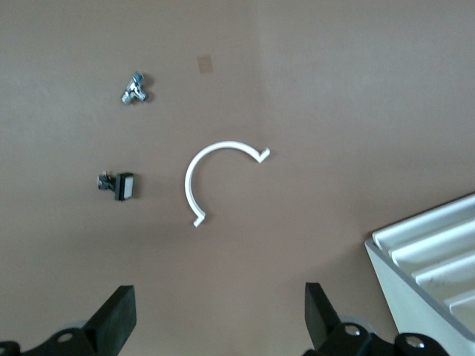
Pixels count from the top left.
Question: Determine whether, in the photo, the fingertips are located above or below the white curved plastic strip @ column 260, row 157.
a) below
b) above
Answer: a) below

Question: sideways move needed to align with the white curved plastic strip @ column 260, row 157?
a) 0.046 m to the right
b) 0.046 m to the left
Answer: a) 0.046 m to the right

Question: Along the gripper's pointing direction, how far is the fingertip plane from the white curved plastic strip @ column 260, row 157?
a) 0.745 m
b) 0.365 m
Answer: b) 0.365 m

